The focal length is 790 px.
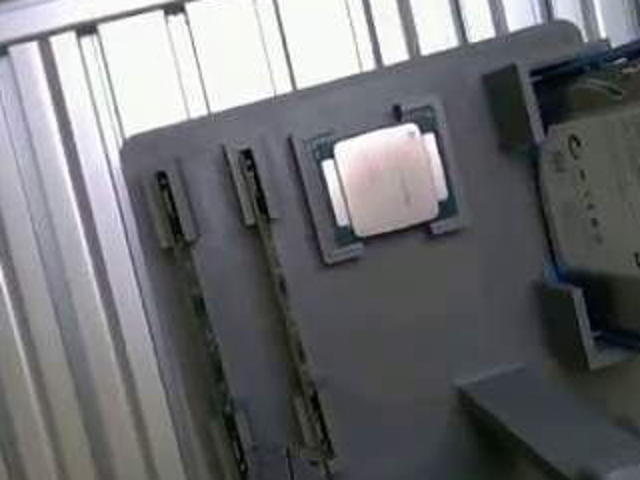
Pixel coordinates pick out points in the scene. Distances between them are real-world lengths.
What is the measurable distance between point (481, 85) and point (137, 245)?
166mm

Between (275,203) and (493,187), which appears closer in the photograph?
(275,203)

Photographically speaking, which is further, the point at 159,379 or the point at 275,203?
the point at 159,379

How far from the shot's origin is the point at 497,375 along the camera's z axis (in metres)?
0.36

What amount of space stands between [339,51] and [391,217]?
77 millimetres

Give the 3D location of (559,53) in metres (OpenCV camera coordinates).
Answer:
(0.091, -0.072, 0.318)

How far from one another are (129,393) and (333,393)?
0.298 feet

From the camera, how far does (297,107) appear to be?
34.2cm

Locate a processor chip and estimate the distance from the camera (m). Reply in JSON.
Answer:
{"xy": [387, 179], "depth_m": 0.335}

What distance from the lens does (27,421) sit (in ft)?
1.11

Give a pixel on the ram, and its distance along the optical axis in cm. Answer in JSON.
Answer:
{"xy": [279, 313], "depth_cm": 34.6}

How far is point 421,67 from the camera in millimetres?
349

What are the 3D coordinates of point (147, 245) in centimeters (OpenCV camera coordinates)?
(-7.6, 0.2, 34.0)

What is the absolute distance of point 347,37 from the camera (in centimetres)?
35.0

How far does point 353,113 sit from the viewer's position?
0.35 meters

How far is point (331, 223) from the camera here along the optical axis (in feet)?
1.11

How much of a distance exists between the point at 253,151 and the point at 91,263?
90 mm

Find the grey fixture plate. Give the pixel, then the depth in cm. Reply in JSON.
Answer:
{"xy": [421, 355], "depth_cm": 35.5}

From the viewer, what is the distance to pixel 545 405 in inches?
12.12
